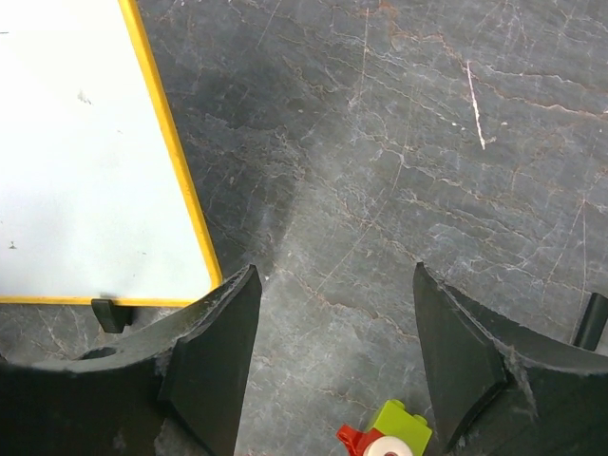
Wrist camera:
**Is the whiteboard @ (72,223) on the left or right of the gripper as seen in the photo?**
My answer: left.

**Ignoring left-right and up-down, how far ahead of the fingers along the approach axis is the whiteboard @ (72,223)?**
The whiteboard @ (72,223) is 8.6 cm ahead.

